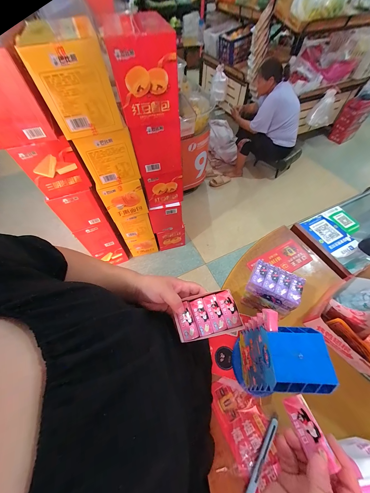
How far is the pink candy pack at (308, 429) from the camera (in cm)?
22.9
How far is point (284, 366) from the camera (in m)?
0.33
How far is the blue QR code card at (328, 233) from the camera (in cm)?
65.9
